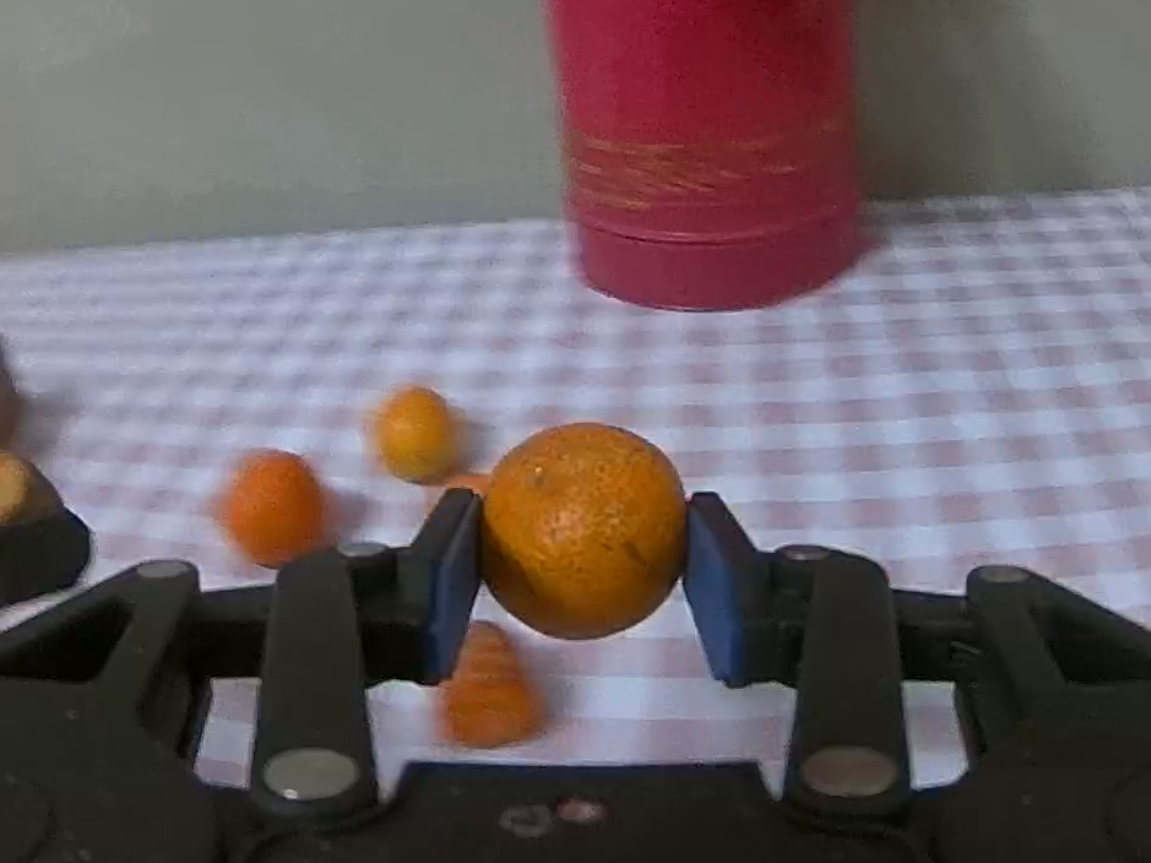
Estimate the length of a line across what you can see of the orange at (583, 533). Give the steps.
Physical span ≈ 3.4 cm
Edges: (583, 423), (583, 638)
Apparent span = 638 - 423 = 215 px
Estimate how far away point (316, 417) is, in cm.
37.6
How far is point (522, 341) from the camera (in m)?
0.416
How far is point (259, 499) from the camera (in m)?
0.280
